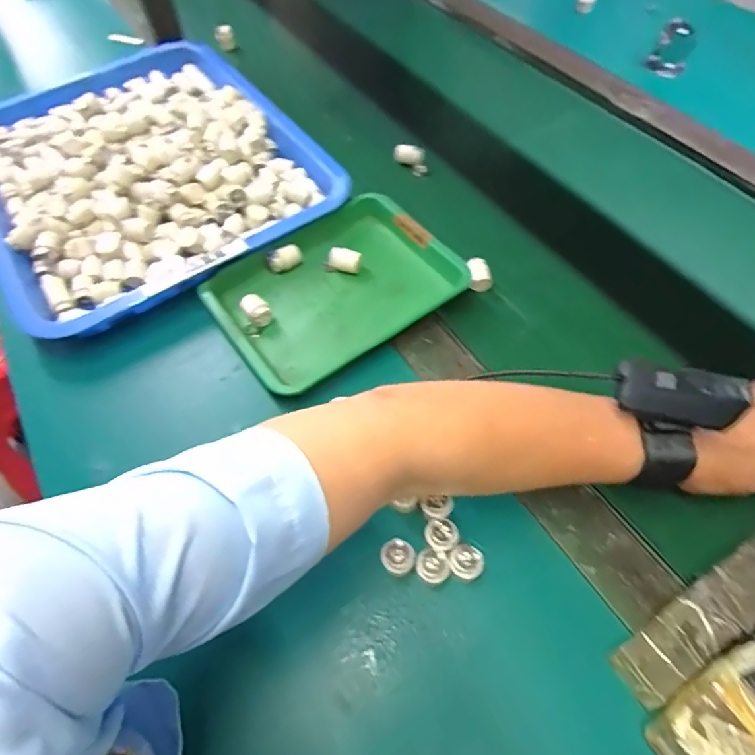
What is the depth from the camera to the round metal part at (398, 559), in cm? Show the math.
Edges: (398, 537), (398, 576)
True span across the view ≈ 2.6 cm
Apparent span = 576 − 537 = 39 px
Focal length ≈ 500 px
Distance from the camera = focal length × true span / apparent span = 500 × 2.6 / 39 = 33.3 cm
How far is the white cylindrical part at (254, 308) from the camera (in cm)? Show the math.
Edges: (246, 294), (267, 325)
True span across the view ≈ 3.5 cm
Apparent span = √((267 − 246)² + (325 − 294)²) = 37 px
Distance from the camera = focal length × true span / apparent span = 500 × 3.5 / 37 = 47.3 cm
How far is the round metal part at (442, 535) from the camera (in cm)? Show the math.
Edges: (424, 535), (459, 535)
True span across the view ≈ 2.4 cm
Apparent span = 459 − 424 = 35 px
Distance from the camera = focal length × true span / apparent span = 500 × 2.4 / 35 = 34.3 cm
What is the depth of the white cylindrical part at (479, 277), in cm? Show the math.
Edges: (479, 257), (479, 292)
True span across the view ≈ 3.4 cm
Apparent span = 292 − 257 = 35 px
Distance from the camera = focal length × true span / apparent span = 500 × 3.4 / 35 = 48.6 cm
